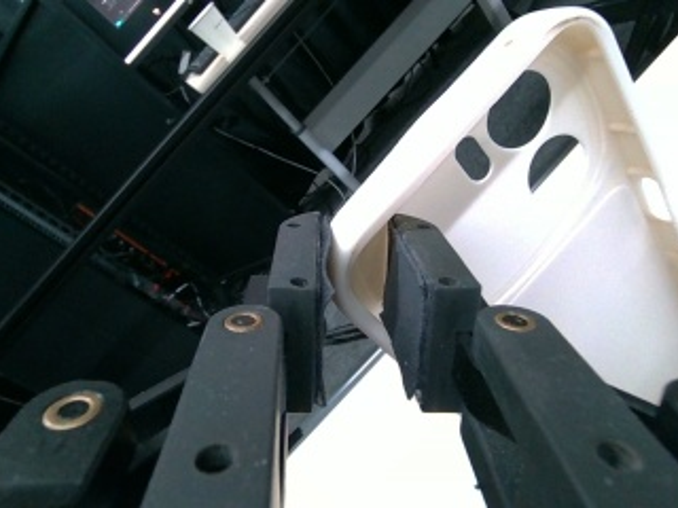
Operator: How far from the camera would you say the spot at (208, 138) is?
Robot: ~145.5 centimetres
Operator: camera to the spot at (183, 130) distance pls
Robot: ~79.2 centimetres
Operator: how far the spot at (236, 252) from the spot at (183, 130)
Robot: ~95.5 centimetres
